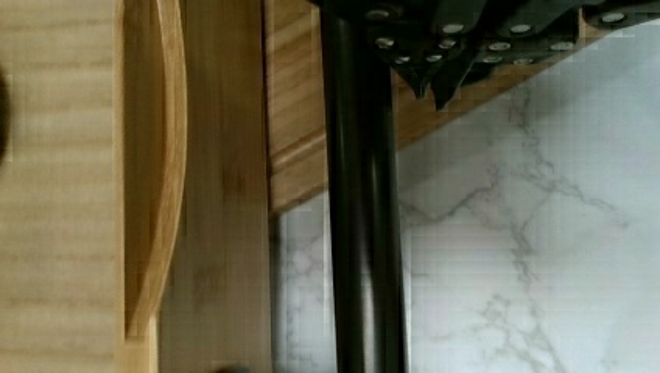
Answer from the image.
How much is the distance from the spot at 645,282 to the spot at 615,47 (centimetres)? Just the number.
10.6

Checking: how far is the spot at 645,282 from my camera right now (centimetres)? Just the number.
21.0

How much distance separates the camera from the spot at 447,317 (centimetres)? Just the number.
22.2

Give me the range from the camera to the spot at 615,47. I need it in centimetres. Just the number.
22.1

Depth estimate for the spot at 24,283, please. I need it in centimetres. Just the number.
22.4

